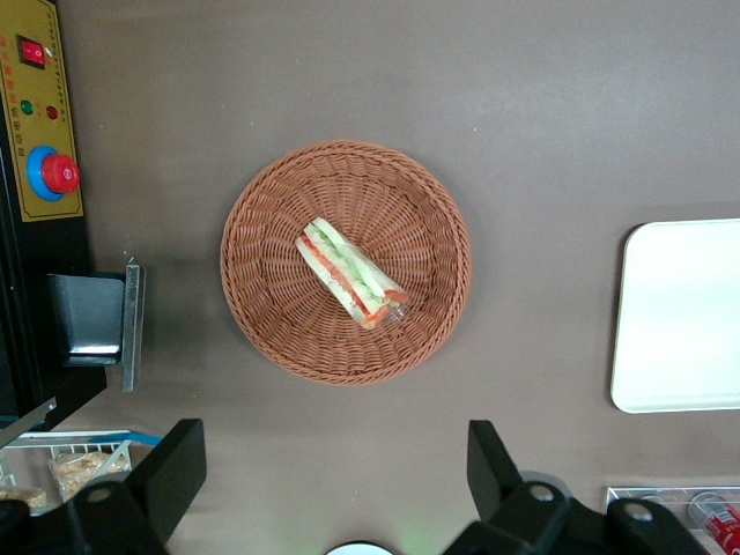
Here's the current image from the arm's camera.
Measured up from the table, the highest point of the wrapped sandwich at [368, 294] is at 5 inches.
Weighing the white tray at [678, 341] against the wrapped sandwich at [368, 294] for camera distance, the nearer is the wrapped sandwich.
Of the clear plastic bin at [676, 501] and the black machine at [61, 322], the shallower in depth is the black machine.
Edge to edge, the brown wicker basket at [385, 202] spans 11 inches.
